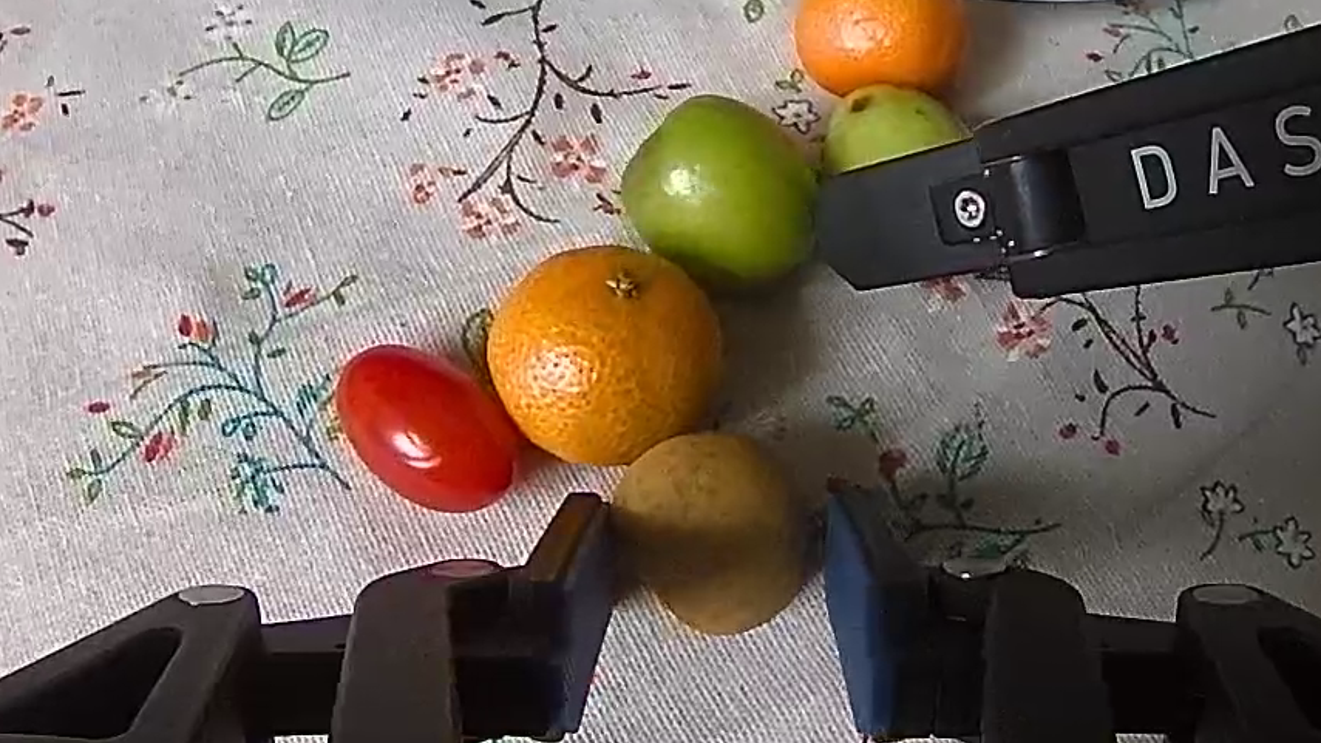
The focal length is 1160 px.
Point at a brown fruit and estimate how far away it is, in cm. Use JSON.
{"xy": [713, 532], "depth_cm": 15.2}
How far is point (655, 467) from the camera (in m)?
0.156
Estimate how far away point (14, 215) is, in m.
0.187
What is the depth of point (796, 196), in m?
0.183
